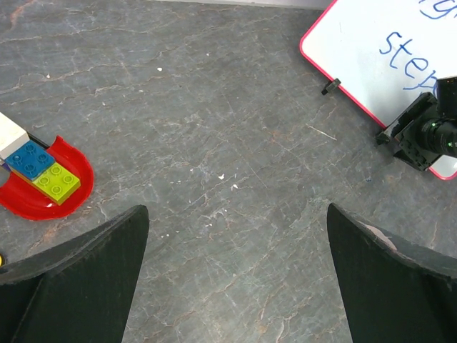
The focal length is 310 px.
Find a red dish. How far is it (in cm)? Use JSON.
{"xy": [16, 196], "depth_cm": 33.3}
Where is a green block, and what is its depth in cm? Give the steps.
Pixel: (58, 182)
Opposite edges: (43, 172), (71, 194)
Span in the image = √((71 − 43)² + (194 − 172)²) = 36 px
Real span ≈ 3.6 cm
Depth = focal length × real span ÷ span in the image = 310 × 3.6 ÷ 36 = 31.0 cm
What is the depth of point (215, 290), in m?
0.40
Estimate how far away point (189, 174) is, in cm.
44.7
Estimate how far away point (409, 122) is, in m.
0.55
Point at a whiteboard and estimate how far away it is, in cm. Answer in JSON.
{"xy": [388, 46], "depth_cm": 59.9}
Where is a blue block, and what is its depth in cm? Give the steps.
Pixel: (30, 160)
Opposite edges: (17, 148), (41, 172)
Span in the image = √((41 − 17)² + (172 − 148)²) = 34 px
Real span ≈ 3.4 cm
Depth = focal length × real span ÷ span in the image = 310 × 3.4 ÷ 34 = 31.0 cm
